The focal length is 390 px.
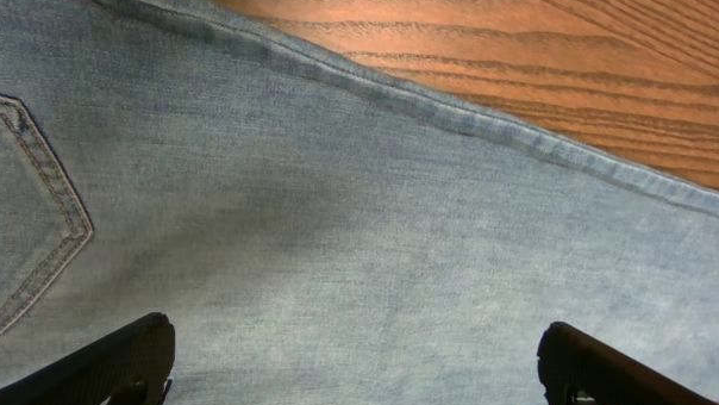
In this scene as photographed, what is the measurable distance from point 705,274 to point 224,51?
1.259 ft

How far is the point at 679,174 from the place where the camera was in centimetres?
26.4

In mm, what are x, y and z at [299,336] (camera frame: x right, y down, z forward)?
(-36, 80, 232)

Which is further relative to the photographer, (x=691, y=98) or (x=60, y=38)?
(x=691, y=98)

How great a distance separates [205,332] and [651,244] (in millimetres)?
309

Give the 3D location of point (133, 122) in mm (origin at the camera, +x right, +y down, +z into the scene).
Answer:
(-101, -36, 172)

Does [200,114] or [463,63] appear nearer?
[200,114]

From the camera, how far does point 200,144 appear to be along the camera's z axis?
0.182m

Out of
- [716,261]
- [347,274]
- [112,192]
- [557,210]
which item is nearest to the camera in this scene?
[112,192]

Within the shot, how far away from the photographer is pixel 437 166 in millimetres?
216

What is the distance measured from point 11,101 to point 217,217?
0.312ft

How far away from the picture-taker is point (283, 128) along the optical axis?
0.189 m

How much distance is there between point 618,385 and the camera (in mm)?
68

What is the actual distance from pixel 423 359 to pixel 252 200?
159 mm

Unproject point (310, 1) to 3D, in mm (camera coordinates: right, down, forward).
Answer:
(-22, -91, 173)

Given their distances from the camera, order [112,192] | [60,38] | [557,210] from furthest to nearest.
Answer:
[557,210]
[112,192]
[60,38]

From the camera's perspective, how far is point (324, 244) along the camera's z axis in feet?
0.707

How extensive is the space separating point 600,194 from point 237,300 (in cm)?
23.6

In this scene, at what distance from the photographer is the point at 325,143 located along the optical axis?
0.196 m

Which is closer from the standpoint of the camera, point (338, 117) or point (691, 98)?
point (338, 117)

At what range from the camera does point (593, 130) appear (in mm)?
234

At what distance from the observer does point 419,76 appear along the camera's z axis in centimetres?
19.7

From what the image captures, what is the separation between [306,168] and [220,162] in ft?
0.137
